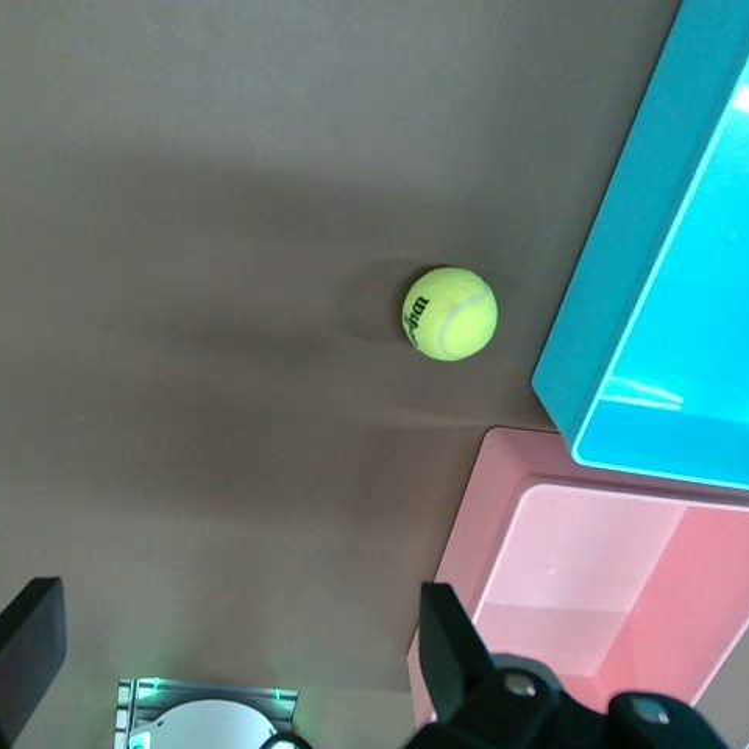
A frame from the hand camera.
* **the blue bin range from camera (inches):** 14.9
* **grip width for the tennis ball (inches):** 2.7
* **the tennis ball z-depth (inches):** 16.3
